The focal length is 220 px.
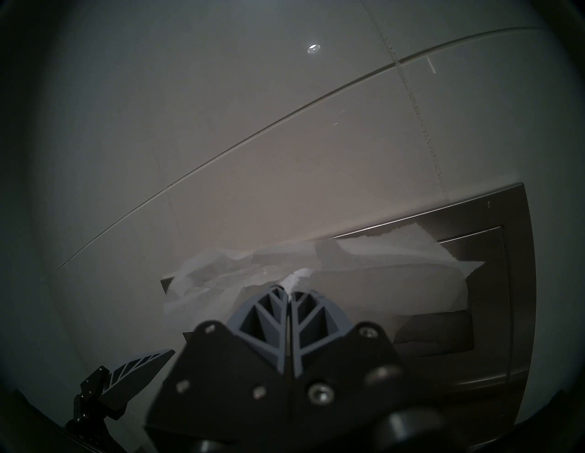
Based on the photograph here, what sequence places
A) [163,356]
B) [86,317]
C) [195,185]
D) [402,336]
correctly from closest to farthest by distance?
1. [163,356]
2. [402,336]
3. [195,185]
4. [86,317]

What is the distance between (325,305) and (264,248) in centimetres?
15.0

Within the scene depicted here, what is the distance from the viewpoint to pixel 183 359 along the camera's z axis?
6.0 centimetres

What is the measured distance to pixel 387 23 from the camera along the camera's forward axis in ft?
0.497

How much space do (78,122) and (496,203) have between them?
0.682 m

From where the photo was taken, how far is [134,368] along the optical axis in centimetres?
16.0

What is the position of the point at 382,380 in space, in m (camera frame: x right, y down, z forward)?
(0.024, 0.040, 0.052)

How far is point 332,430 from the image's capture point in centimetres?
3.9

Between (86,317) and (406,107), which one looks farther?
(86,317)

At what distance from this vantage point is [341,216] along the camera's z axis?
20.2 centimetres

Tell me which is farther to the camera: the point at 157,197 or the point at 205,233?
the point at 157,197

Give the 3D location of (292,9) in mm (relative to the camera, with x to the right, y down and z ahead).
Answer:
(4, -206, 178)

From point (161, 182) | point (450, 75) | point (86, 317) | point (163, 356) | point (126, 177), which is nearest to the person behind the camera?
point (450, 75)

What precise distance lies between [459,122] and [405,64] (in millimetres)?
63

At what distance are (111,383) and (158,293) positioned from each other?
206 millimetres

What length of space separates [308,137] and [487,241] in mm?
171

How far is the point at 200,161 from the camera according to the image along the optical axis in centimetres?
25.7

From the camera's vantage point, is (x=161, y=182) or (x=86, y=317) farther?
(x=86, y=317)

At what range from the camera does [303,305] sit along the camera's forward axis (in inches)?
4.20

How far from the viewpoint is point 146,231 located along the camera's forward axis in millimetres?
328

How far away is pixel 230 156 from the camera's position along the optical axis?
0.780 ft

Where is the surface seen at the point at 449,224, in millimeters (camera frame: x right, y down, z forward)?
(125, -1, 161)

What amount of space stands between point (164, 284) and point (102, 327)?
1.351 feet
